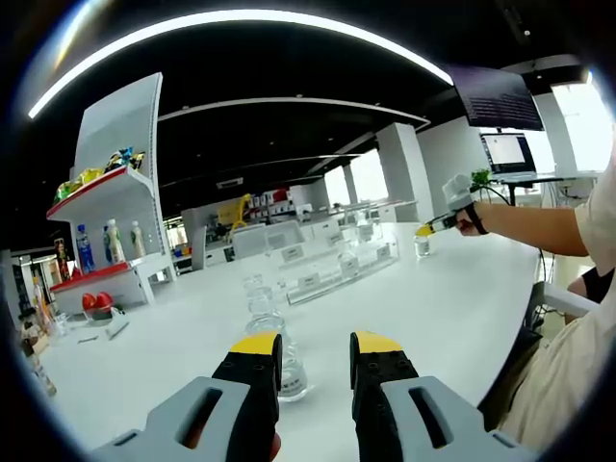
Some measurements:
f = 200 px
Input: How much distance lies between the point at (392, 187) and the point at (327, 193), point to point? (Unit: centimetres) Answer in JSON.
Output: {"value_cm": 205}
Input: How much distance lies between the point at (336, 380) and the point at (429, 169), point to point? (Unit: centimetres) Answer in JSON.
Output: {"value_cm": 583}
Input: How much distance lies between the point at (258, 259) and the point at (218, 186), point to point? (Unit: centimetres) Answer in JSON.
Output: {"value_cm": 499}
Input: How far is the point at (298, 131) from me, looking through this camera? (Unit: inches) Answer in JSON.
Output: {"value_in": 155}
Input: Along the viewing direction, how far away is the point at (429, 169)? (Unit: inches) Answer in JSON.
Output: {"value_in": 186}
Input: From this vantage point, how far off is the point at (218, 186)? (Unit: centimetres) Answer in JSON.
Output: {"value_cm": 515}
